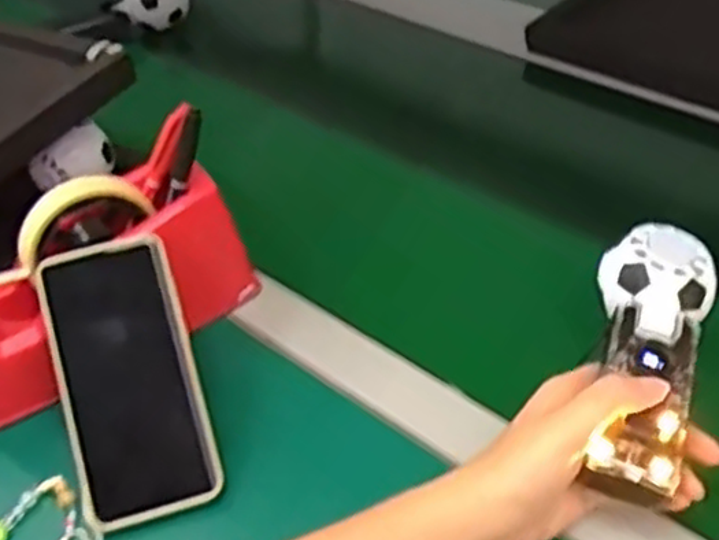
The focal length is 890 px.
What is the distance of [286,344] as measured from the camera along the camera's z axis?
0.603 m

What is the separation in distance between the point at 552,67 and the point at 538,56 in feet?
0.055

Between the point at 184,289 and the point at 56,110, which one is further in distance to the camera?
the point at 56,110

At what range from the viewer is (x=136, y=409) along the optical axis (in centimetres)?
51.3

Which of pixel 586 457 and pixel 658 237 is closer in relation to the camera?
pixel 586 457

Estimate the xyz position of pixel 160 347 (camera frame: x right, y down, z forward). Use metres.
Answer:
(-0.116, 0.045, 0.520)

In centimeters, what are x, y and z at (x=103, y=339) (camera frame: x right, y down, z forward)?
(-15.1, 4.1, 52.7)

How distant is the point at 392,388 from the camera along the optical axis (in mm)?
592

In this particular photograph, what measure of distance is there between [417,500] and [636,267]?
0.615 feet

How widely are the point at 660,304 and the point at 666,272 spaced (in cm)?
2.1

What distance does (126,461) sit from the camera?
50.5 centimetres

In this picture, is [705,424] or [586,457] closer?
[586,457]

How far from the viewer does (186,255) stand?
0.566 metres

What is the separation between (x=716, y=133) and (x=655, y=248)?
15.66 inches

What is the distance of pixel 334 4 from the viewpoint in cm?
162.5

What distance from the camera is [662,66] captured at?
84.1 cm

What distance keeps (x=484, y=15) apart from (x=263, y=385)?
171.9 centimetres

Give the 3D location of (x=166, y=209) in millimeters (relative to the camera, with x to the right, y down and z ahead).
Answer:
(-123, -39, 567)

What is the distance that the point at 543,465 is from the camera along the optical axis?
421 mm

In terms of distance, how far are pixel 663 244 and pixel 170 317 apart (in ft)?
0.944

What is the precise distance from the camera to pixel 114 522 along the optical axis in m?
0.495

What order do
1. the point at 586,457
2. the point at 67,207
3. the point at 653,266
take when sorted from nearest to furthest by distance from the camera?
the point at 586,457 < the point at 653,266 < the point at 67,207

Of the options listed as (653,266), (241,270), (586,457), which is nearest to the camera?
(586,457)
